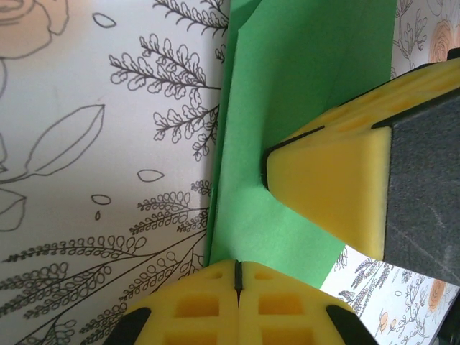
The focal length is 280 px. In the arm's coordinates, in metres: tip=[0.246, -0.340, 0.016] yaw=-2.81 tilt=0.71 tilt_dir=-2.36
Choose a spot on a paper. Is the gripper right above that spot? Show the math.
Paper: at (287, 108)
Going straight down, the gripper lands at: (232, 272)
Gap right in the picture: about 0.023 m
Gap up in the picture: about 0.055 m
Picture right, in the arm's axes = (cos(yaw), sin(yaw)) = (cos(-2.81), sin(-2.81)) = (-0.946, -0.326)
Picture up, in the arm's axes = (-sin(yaw), cos(yaw)) = (0.326, -0.946)
Move = gap right * picture right + gap up * picture up = 0.023 * (-0.946, -0.326) + 0.055 * (0.326, -0.946) = (-0.004, -0.060) m
Target = tip + move = (0.246, -0.340) + (-0.004, -0.060) = (0.242, -0.400) m
Distance to move = sqrt((-0.004)^2 + (-0.060)^2) = 0.060 m
Lined up (within 0.02 m)? 0.060 >= 0.02, so no
